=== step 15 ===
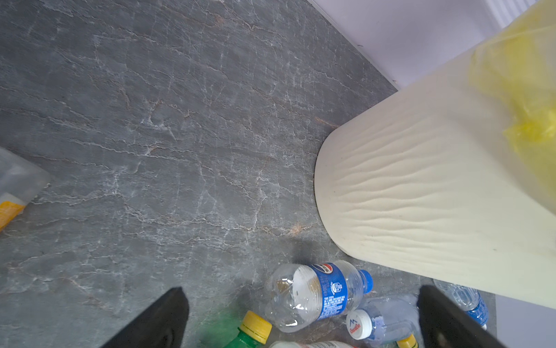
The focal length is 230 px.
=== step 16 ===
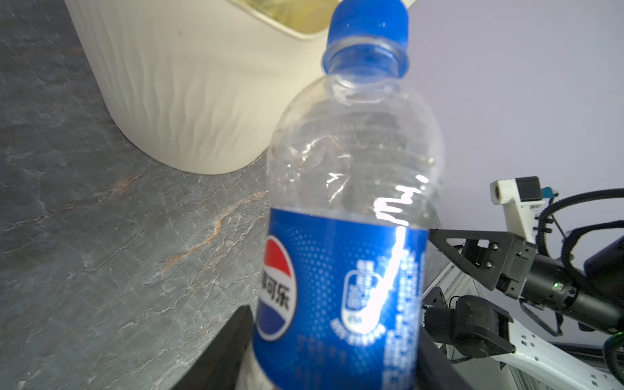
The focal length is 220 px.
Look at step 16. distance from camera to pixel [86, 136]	257 mm.
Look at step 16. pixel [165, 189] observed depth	285 mm.
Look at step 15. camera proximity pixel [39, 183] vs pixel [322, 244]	Pixel [39, 183].
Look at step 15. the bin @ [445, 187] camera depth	177 mm.
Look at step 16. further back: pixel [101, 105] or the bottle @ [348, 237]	Pixel [101, 105].
